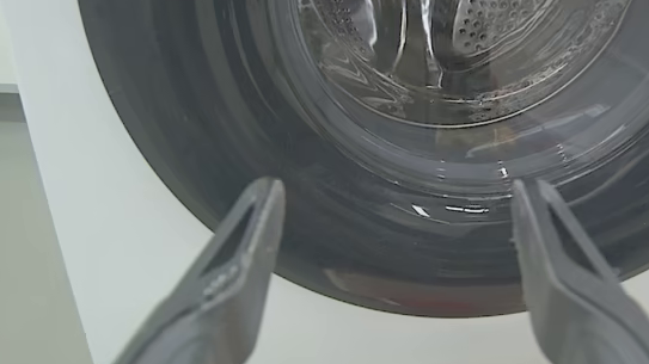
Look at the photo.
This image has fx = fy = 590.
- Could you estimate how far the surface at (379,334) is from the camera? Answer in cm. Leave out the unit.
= 55.2
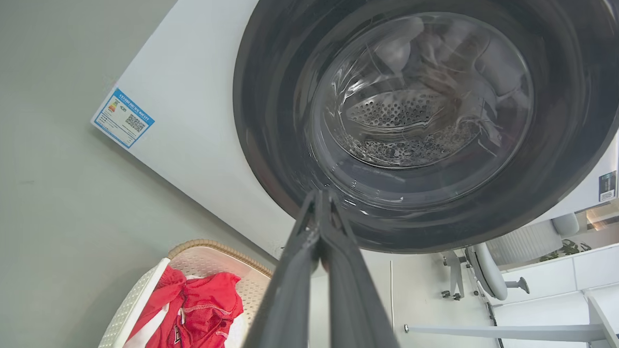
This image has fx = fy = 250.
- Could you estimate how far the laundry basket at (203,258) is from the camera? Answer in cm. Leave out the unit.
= 44.3
